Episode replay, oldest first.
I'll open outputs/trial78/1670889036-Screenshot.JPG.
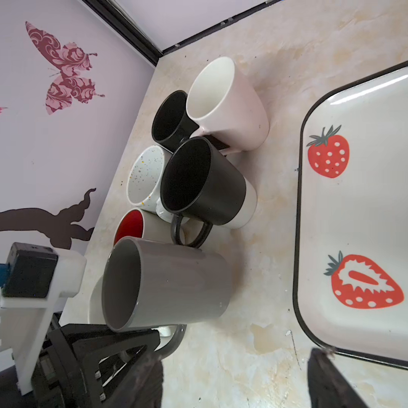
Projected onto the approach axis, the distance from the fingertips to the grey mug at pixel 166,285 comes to 120 millimetres.
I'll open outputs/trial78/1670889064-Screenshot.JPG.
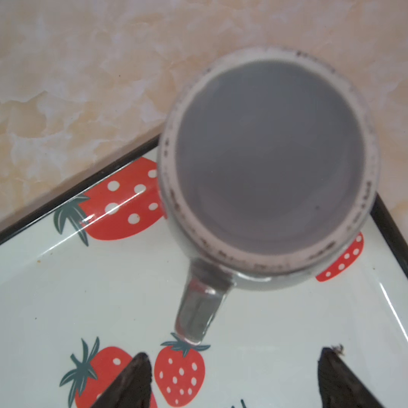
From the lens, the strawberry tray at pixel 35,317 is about 167 millimetres away.
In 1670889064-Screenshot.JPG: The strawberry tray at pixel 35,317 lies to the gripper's left.
